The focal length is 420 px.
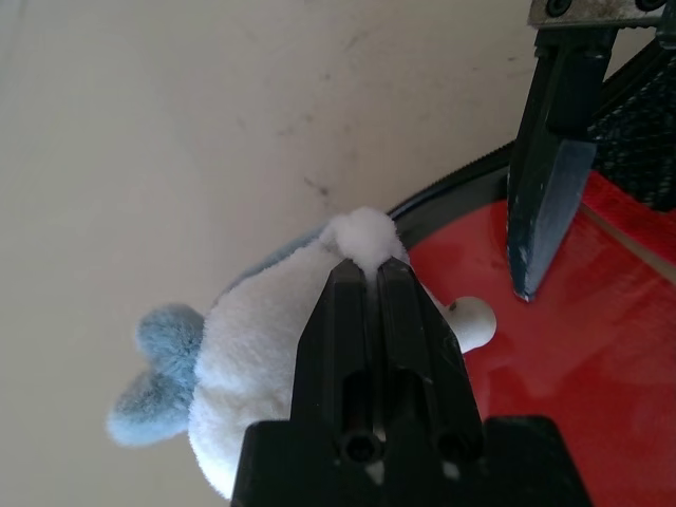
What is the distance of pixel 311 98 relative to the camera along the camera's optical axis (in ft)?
0.772

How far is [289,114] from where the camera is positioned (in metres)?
0.237

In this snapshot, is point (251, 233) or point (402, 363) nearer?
point (402, 363)

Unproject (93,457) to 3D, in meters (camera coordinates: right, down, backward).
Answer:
(-0.124, 0.102, -0.208)

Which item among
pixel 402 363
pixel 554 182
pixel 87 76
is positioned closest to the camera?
pixel 402 363

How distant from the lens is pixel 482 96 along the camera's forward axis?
0.631 feet

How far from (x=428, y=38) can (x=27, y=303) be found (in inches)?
11.50

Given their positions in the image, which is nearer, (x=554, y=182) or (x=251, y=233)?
(x=554, y=182)

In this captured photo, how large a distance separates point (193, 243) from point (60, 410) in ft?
0.383

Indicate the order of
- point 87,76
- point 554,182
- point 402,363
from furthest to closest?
point 87,76 > point 554,182 > point 402,363

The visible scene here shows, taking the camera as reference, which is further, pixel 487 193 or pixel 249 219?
pixel 249 219

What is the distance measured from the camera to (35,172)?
0.318 m

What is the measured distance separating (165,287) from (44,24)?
14.03 inches

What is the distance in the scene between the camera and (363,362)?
3.21 inches

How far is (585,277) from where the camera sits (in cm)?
14.0

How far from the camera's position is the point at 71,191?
29.2cm

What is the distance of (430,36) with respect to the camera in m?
0.216

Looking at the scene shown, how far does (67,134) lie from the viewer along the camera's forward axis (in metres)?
0.321

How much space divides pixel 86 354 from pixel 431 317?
8.61 inches

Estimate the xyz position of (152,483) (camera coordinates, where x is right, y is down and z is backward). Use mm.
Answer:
(-87, 106, -191)

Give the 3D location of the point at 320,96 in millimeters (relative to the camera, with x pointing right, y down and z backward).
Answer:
(-10, -89, -233)

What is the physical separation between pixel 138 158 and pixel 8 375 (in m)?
0.155

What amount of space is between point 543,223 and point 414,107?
0.107 metres
